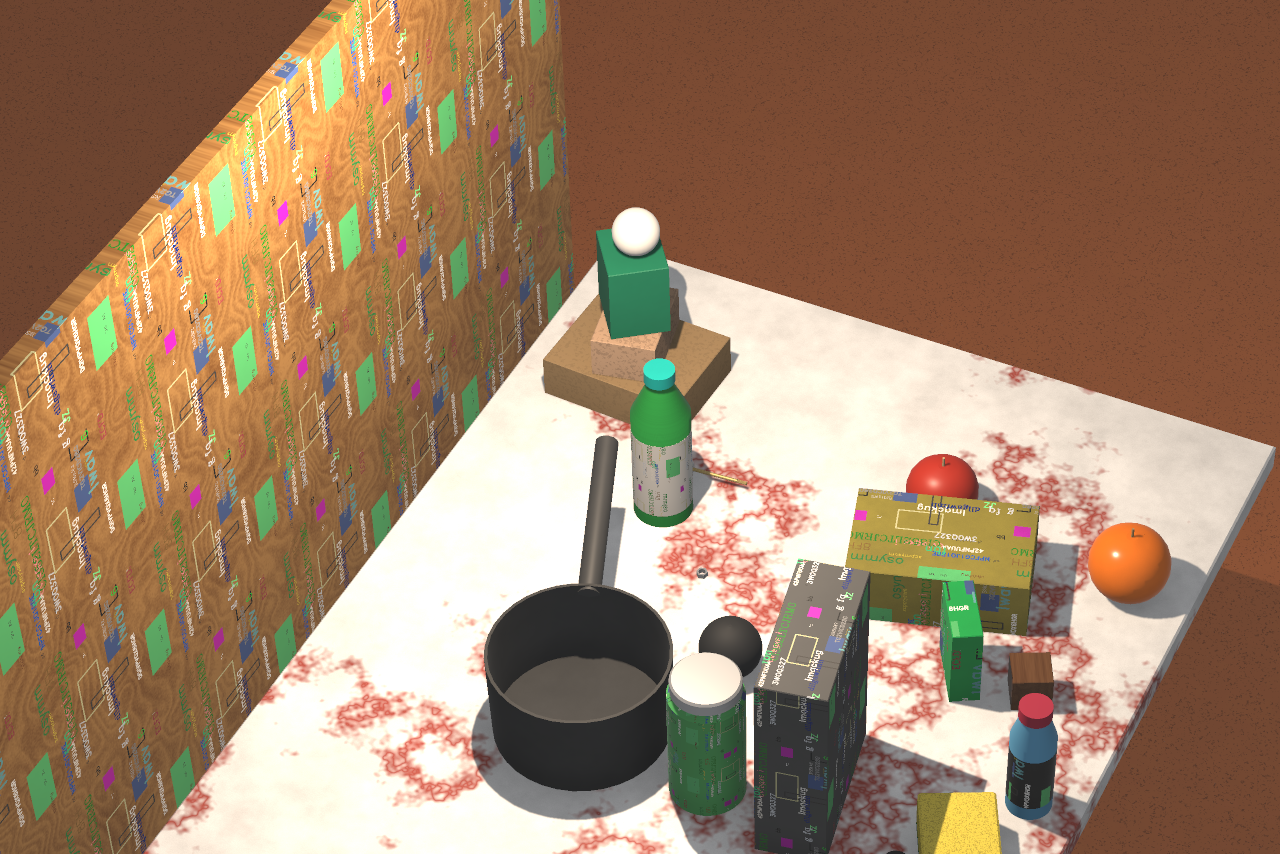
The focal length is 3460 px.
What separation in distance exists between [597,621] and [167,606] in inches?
15.58

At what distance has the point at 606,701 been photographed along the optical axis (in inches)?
124.90

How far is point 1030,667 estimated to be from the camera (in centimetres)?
314.4

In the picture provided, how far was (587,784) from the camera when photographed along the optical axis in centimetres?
309.4

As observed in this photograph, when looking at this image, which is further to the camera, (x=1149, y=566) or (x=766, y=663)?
(x=1149, y=566)

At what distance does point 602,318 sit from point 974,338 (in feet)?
4.534

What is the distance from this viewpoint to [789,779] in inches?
116.87

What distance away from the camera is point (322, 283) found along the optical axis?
317.2 centimetres

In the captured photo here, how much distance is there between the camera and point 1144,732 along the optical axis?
419.2 centimetres

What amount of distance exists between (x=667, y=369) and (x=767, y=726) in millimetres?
440

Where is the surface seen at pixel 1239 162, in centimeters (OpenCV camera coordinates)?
(86.1, -38.0, 496.7)

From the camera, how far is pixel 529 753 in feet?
10.118

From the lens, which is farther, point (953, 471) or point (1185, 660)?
point (1185, 660)

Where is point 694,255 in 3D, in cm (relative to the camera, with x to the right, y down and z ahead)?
(7.6, -24.1, 485.1)

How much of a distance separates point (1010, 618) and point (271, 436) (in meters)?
0.704

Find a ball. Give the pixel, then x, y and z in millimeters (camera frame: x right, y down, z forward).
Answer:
[733, 642], at (85, 197, 3153)

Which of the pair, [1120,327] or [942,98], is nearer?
[1120,327]

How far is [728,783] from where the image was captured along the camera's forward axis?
304.6 cm

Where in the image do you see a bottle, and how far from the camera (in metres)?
(661, 448), 3.264 metres
